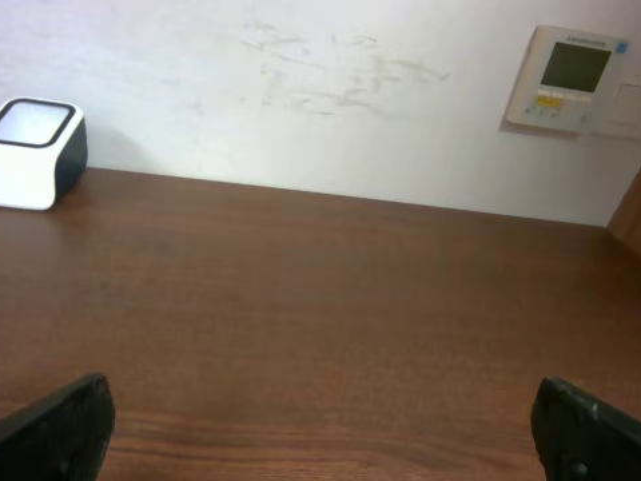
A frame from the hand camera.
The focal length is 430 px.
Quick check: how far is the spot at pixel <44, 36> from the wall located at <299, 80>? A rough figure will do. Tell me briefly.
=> Somewhere around 31 cm.
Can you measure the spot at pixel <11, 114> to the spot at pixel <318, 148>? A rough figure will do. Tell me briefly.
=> Looks like 37 cm.
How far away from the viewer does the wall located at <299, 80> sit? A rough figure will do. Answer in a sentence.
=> The depth is 57 cm.
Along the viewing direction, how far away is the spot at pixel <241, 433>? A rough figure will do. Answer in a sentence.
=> Its depth is about 28 cm.
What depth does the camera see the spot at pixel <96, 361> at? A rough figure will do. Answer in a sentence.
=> I'd say 31 cm.
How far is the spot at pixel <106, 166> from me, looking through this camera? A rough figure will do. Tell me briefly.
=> Roughly 60 cm.
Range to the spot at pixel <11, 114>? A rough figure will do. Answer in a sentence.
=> I'd say 49 cm.
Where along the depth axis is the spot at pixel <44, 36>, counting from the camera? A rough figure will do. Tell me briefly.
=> Depth: 51 cm.
